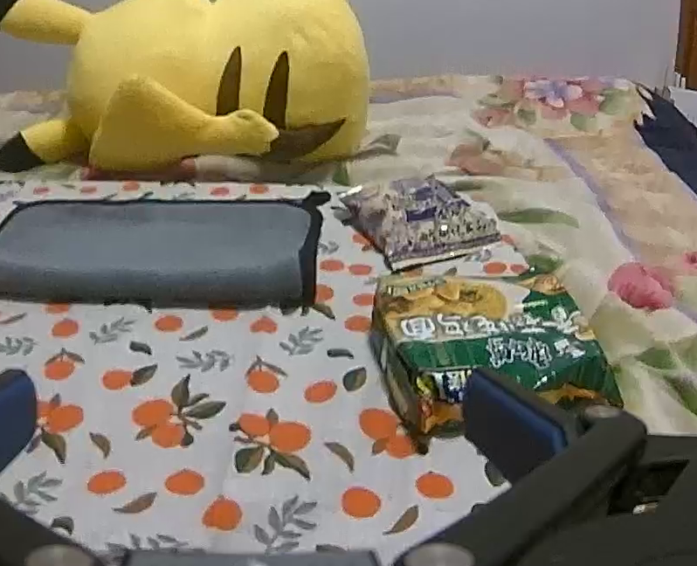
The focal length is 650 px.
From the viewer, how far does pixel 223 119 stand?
0.704m

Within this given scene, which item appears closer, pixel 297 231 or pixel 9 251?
pixel 9 251

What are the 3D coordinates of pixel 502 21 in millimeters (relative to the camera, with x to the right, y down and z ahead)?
(469, -745, 1742)

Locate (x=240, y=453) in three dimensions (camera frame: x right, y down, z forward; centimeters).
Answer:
(-5.8, 9.6, 35.1)

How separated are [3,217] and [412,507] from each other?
47.8 centimetres

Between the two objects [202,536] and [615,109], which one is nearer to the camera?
[202,536]

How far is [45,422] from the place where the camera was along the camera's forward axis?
1.173ft

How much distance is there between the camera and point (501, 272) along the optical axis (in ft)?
1.810

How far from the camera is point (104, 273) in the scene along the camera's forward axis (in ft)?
1.573

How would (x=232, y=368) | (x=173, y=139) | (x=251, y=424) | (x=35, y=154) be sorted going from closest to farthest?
(x=251, y=424)
(x=232, y=368)
(x=173, y=139)
(x=35, y=154)

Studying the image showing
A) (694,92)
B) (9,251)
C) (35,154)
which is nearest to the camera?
(9,251)

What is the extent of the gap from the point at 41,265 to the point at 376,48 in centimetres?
149.2

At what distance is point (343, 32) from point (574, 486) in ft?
2.408

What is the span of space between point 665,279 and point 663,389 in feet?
0.649

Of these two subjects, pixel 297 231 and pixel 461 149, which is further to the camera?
pixel 461 149

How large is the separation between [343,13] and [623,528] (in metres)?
0.773

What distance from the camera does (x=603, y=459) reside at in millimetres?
81

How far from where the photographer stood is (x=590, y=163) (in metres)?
0.840

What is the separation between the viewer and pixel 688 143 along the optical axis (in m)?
0.930

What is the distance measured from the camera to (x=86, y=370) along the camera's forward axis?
403 mm

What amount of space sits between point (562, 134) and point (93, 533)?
88.2 centimetres

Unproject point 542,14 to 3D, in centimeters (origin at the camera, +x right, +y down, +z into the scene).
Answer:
(59.5, -76.8, 173.0)

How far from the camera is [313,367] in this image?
1.407 ft
